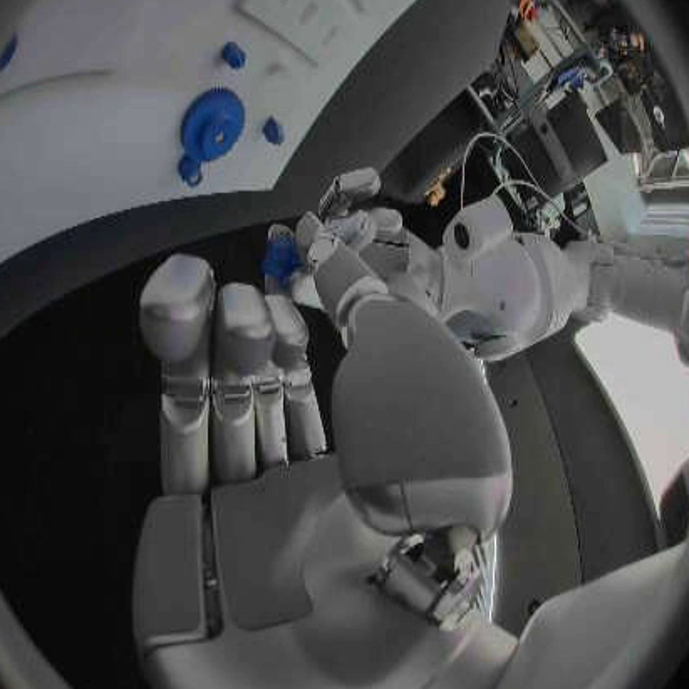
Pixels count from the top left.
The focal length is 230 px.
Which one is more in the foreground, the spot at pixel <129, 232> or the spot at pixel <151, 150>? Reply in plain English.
The spot at pixel <151, 150> is in front.
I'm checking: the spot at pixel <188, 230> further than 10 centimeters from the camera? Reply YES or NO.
YES
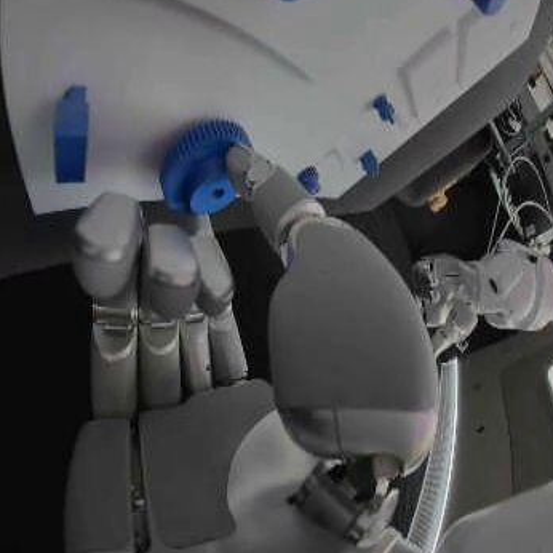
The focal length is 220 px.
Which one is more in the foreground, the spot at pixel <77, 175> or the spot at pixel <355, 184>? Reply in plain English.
The spot at pixel <77, 175> is in front.
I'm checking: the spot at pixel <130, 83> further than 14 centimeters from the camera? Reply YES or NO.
NO
